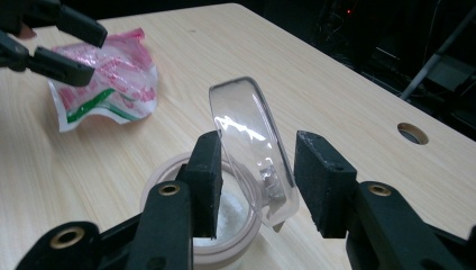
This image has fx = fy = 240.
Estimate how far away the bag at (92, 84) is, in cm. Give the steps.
Physical size ≈ 12.5 cm
Endpoints: (52, 93), (156, 70)
Apparent size = √((156 - 52)² + (93 - 70)²) = 107 px
Depth = focal length · physical size / apparent size = 240 · 12.5 / 107 = 28.0 cm
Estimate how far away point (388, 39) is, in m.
1.913
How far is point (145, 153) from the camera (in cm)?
28.7
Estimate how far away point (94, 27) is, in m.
0.226
